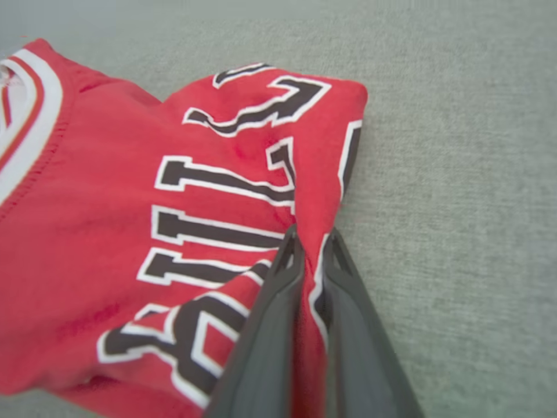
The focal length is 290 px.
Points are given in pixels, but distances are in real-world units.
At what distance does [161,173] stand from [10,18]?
3.434ft

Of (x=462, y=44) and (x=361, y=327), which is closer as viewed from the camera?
(x=361, y=327)

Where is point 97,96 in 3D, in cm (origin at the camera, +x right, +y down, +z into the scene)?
(-8.7, -5.4, 14.1)

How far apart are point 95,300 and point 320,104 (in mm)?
102

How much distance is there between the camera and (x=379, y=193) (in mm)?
111

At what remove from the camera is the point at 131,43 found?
10.42 inches

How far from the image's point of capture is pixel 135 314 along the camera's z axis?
0.312 ft

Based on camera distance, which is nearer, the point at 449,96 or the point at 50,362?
the point at 50,362

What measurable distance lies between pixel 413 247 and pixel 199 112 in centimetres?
10.5

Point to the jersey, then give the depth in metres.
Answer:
(104, 231), 0.108 metres

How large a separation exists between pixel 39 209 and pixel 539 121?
0.206m

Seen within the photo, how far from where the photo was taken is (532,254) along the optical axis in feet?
0.281

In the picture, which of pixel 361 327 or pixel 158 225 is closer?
pixel 361 327

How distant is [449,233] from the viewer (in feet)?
0.316

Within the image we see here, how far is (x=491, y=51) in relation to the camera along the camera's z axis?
0.454 ft

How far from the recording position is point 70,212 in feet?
0.364

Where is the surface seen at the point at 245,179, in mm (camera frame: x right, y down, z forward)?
(-12, -11, 109)

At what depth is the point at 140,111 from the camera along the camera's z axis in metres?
0.132
